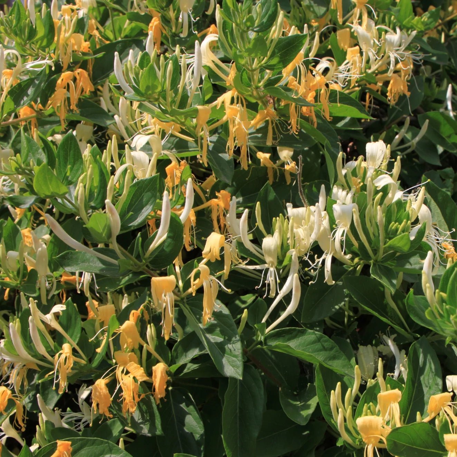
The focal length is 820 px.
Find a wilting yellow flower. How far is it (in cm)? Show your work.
Location: (164, 301)
Endpoints: (162, 276), (168, 339)
Apparent span = √((168 − 162)² + (339 − 276)²) = 63 px
Actual span ≈ 3.0 cm
Depth = focal length × actual span / apparent span = 820 × 3.0 / 63 = 39.0 cm
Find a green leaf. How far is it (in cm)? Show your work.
Location: (310, 349)
Endpoints: (268, 333), (353, 368)
Apparent span = √((353 − 268)² + (368 − 333)²) = 92 px
Actual span ≈ 4.6 cm
Depth = focal length × actual span / apparent span = 820 × 4.6 / 92 = 41.0 cm
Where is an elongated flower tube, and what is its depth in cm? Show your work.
Location: (74, 241)
Endpoints: (45, 217), (116, 264)
Apparent span = √((116 − 45)² + (264 − 217)²) = 85 px
Actual span ≈ 4.2 cm
Depth = focal length × actual span / apparent span = 820 × 4.2 / 85 = 40.5 cm
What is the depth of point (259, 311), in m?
0.44
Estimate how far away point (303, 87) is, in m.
0.46
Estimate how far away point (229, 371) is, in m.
0.39
